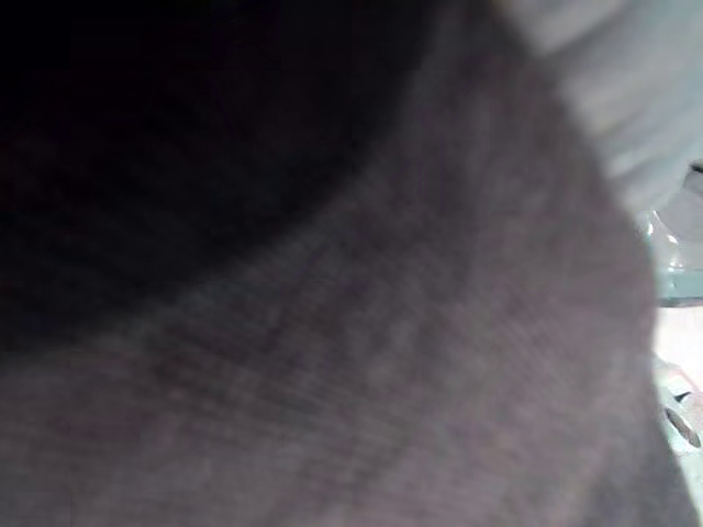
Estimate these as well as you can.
deeper object, pixel (540, 35) vs pixel (256, 423): pixel (540, 35)
pixel (186, 478) to pixel (434, 466) dist: 4.6 cm
pixel (223, 254) depth estimate: 6.4 cm
est. distance pixel (540, 35) to pixel (223, 254): 9.7 cm
Euclidean pixel (159, 171)–pixel (275, 26): 3.6 cm
pixel (159, 171) distance from lens: 6.1 cm
viewer distance to pixel (186, 478): 5.1 cm
